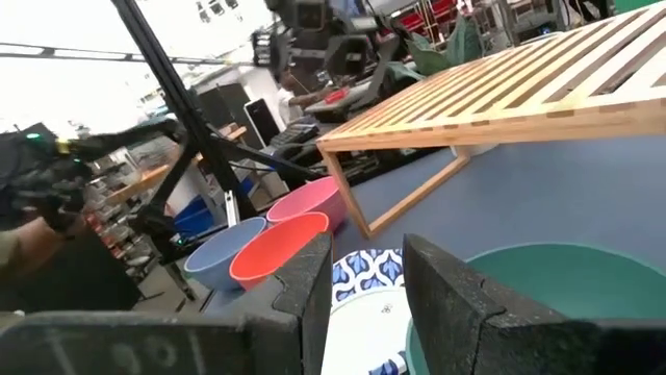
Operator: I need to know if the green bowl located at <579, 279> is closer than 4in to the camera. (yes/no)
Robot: no
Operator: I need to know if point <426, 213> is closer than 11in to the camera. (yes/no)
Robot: no
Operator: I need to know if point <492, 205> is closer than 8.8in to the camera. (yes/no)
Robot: no
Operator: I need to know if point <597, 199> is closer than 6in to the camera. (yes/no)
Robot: no
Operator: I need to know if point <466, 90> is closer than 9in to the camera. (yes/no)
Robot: no
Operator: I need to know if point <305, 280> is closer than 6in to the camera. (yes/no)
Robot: yes
